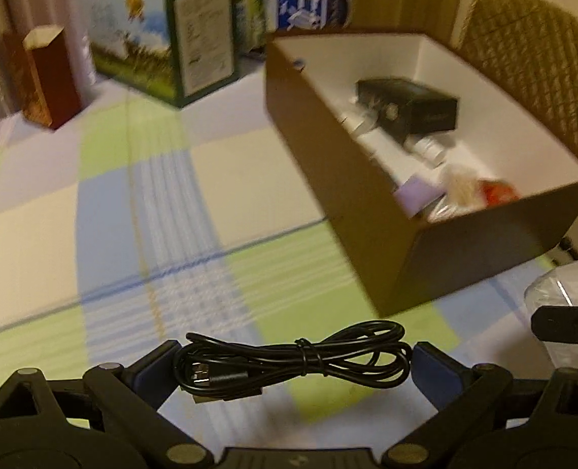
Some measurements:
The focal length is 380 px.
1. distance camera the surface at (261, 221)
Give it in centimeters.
about 37.3 cm
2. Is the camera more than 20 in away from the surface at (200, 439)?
no
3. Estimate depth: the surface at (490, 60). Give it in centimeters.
about 70.6 cm
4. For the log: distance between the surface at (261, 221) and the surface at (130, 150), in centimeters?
about 21.1 cm
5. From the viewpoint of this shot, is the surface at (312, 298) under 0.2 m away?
no
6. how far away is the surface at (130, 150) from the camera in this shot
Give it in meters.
about 0.445 m
